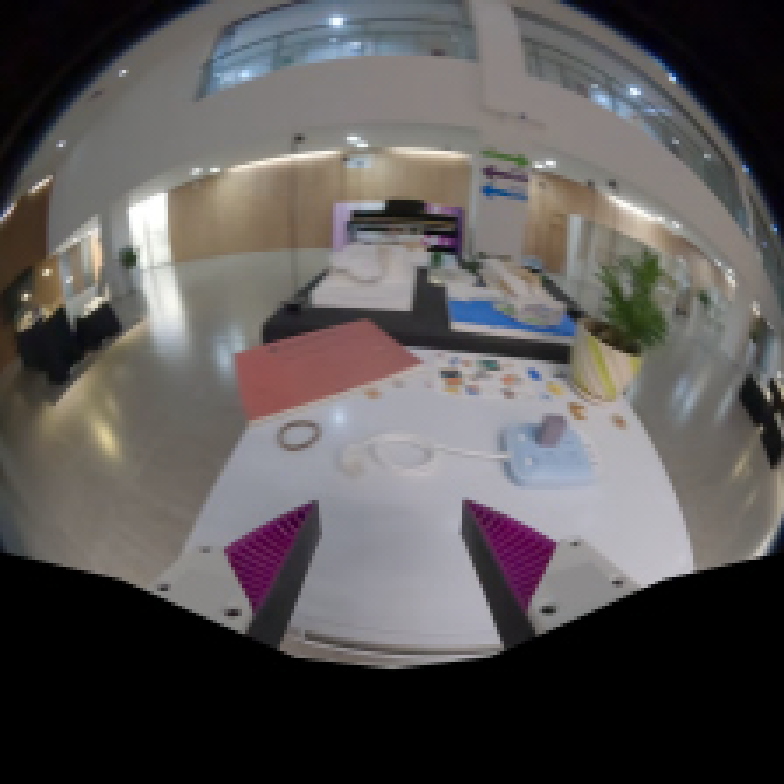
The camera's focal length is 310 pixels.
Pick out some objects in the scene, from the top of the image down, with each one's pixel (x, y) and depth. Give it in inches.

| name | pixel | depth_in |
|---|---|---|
| blue folder | [477, 313] | 37.2 |
| potted green plant | [610, 348] | 19.5 |
| red folder | [299, 372] | 24.8 |
| small colorful sticker | [579, 411] | 22.6 |
| light blue power strip | [572, 463] | 16.3 |

